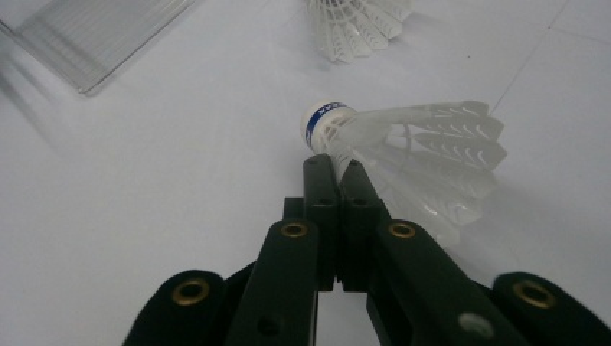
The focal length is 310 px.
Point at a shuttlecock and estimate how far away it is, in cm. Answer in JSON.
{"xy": [358, 25], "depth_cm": 21.1}
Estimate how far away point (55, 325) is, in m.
0.158
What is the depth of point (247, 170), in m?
0.177
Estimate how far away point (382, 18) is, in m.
0.209
